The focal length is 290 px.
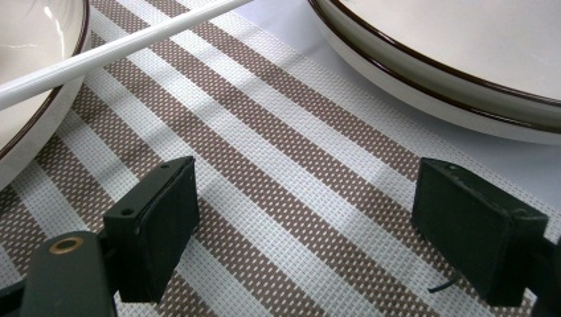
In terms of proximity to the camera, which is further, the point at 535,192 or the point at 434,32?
the point at 434,32

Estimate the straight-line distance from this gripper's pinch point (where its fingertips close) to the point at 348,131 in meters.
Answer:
0.03

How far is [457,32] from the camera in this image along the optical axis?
0.443ft

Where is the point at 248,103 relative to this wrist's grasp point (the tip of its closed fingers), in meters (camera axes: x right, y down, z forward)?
(-0.024, -0.031, 0.012)

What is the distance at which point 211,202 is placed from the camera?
10.4 centimetres

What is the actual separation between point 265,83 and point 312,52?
0.102 feet

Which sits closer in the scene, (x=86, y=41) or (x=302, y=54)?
(x=86, y=41)

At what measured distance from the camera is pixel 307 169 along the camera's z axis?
110 millimetres

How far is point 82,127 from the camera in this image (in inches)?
4.68

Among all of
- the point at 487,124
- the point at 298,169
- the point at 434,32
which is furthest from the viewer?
the point at 434,32

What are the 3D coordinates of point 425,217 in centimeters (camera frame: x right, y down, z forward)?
(4.1, 1.7, 8.1)

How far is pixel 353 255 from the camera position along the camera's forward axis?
0.10 metres

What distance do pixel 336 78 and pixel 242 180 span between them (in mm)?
65

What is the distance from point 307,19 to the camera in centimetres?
15.4

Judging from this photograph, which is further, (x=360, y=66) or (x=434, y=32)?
(x=434, y=32)

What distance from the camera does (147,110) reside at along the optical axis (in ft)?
0.41

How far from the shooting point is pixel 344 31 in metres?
0.10

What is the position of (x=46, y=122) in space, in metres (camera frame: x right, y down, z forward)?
(-0.072, -0.011, 0.088)

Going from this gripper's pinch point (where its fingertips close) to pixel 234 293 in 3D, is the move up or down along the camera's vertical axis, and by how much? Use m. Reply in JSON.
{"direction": "down", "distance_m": 0.035}

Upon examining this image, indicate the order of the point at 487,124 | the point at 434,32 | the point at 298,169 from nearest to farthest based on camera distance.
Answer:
the point at 487,124 < the point at 298,169 < the point at 434,32

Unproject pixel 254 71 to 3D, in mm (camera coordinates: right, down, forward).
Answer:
(-12, -41, 135)

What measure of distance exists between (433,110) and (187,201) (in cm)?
8.4

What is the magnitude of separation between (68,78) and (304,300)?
0.10 m

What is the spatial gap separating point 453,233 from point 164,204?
0.07 meters

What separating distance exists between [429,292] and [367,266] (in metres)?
0.02

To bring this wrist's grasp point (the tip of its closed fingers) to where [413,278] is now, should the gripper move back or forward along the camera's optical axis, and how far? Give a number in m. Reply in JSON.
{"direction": "back", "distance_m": 0.022}

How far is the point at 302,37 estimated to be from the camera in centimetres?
14.6
